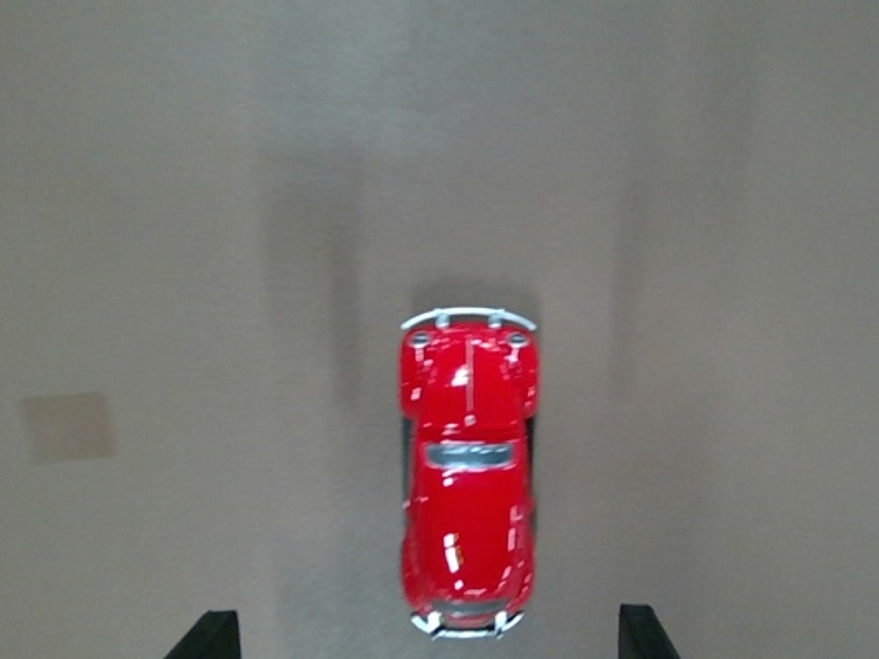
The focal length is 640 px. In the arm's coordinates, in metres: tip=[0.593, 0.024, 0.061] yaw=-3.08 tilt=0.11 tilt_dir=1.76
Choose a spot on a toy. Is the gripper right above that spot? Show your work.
Toy: at (465, 476)
Where the gripper would land: (438, 556)
Offset right in the picture ≈ 0.009 m
Offset up in the picture ≈ 0.026 m
Picture right, in the arm's axes = (cos(yaw), sin(yaw)) = (cos(-3.08), sin(-3.08)) = (-0.998, -0.062)
Picture up, in the arm's axes = (-sin(yaw), cos(yaw)) = (0.062, -0.998)
Move = offset right × picture right + offset up × picture up = 0.009 × (-0.998, -0.062) + 0.026 × (0.062, -0.998) = (-0.007, -0.027) m
Target = tip + move = (0.593, 0.024) + (-0.007, -0.027) = (0.586, -0.003) m
Distance to move = √((-0.007)² + (-0.027)²) = 0.028 m
Lined up (within 0.02 m)? 0.028 ≥ 0.02, so no
